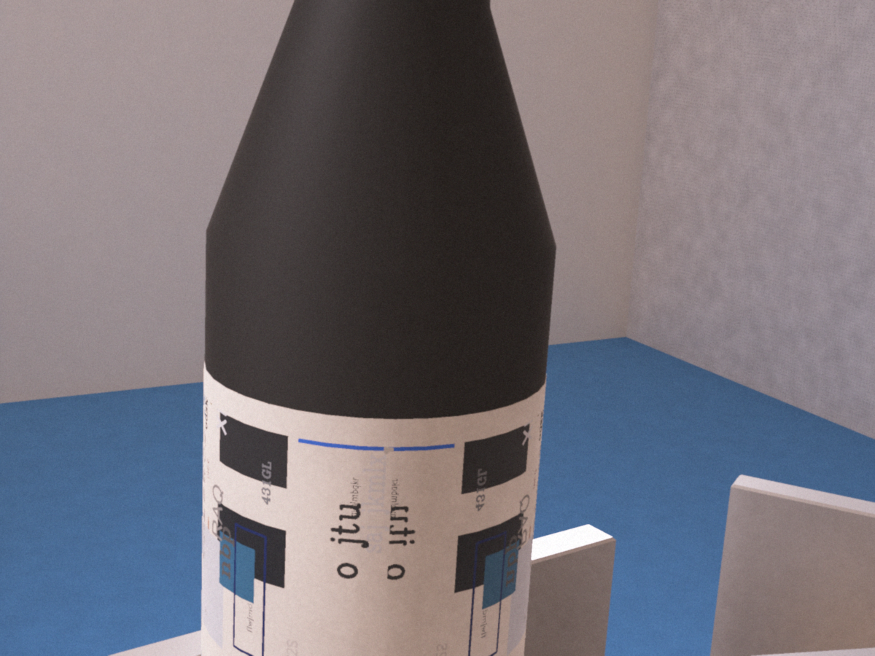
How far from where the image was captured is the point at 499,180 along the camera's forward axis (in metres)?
0.202

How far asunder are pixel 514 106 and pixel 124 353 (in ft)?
12.056

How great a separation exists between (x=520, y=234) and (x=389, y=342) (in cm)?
2.8

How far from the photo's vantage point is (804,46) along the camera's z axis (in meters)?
3.854

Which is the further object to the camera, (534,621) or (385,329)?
(534,621)

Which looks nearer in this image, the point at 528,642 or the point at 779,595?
the point at 528,642

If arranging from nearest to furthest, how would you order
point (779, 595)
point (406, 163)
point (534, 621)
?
point (406, 163)
point (534, 621)
point (779, 595)

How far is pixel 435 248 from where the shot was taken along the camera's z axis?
7.65 inches

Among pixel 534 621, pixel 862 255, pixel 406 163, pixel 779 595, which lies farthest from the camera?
pixel 862 255

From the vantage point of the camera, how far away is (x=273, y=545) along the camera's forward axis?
20.8cm

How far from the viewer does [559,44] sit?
425.1cm

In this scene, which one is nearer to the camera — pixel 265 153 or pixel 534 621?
pixel 265 153

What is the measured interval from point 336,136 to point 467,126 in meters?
0.020

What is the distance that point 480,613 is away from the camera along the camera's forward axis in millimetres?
215

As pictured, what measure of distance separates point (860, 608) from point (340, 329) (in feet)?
1.167

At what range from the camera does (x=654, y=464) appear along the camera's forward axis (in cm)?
343.6

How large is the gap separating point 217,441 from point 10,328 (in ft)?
11.668

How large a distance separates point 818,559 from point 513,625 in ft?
0.976

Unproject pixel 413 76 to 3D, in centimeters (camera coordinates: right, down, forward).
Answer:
(-0.4, -3.8, 19.6)

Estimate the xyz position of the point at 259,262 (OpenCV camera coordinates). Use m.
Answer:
(-0.027, -0.010, 0.198)

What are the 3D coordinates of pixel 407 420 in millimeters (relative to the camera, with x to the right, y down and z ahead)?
(-5, 14, 199)

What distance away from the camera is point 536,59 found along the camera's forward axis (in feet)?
13.847

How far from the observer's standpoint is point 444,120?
197 mm
